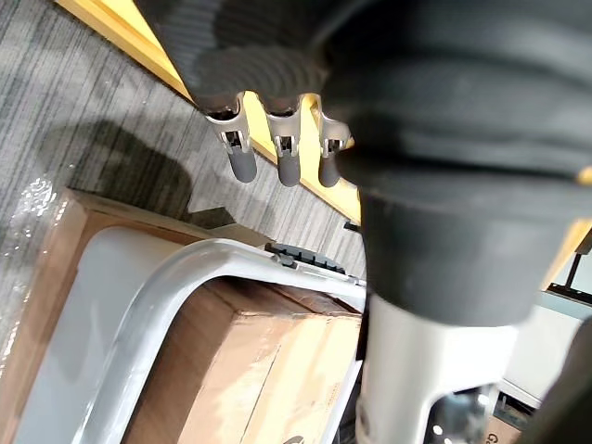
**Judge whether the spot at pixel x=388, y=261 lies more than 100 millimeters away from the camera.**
no

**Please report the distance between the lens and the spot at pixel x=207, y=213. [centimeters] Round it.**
Maybe 71 centimeters.

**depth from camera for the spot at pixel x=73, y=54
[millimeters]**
It's roughly 469 millimeters from the lens.

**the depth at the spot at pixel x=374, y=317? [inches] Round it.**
Its depth is about 3 inches.

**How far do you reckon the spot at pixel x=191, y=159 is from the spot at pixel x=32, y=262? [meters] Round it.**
roughly 0.34 meters

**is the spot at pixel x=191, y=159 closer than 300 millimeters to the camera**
no

